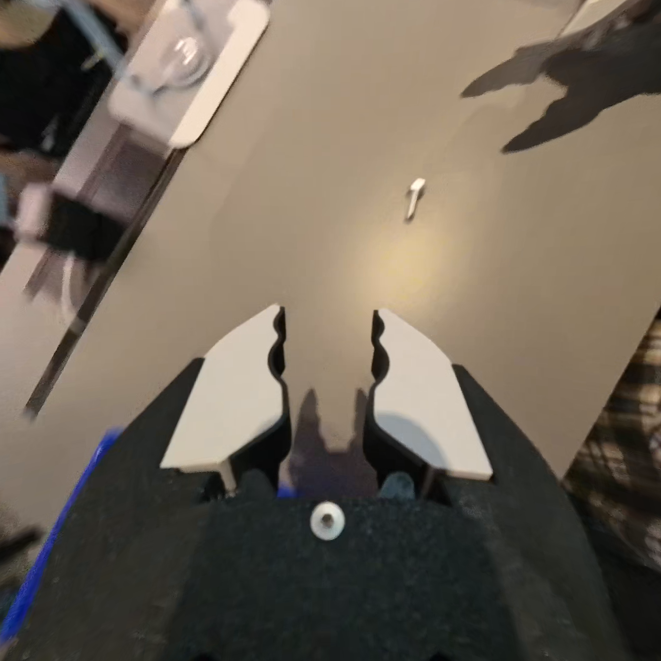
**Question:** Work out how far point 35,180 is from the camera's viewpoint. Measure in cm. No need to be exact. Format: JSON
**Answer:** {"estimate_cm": 121}

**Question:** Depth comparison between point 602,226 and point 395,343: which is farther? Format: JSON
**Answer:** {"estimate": "point 602,226"}

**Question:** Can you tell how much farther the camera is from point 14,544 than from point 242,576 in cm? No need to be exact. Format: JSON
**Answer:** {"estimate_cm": 33}

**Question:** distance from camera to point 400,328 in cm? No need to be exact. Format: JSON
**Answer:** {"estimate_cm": 11}

